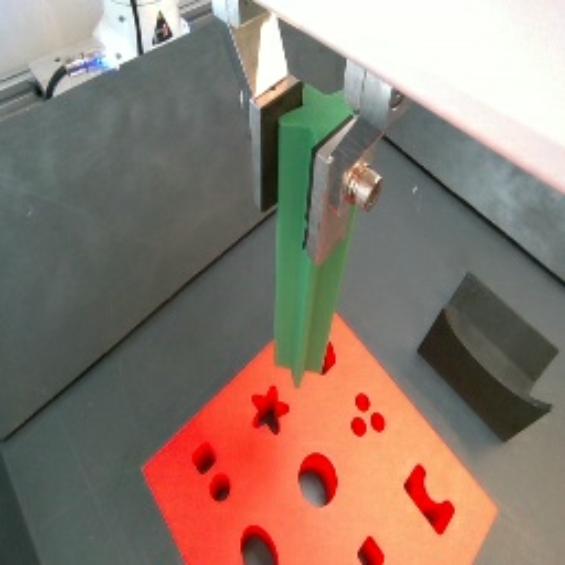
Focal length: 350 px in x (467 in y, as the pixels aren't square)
straight-line distance the grey floor at (133, 378) to the red block at (307, 471): 8.4 inches.
less depth (the spot at pixel (480, 252) vs the grey floor at (133, 378)): The grey floor at (133, 378).
proximity winner the red block at (307, 471) vs the spot at pixel (455, 226): The red block at (307, 471).
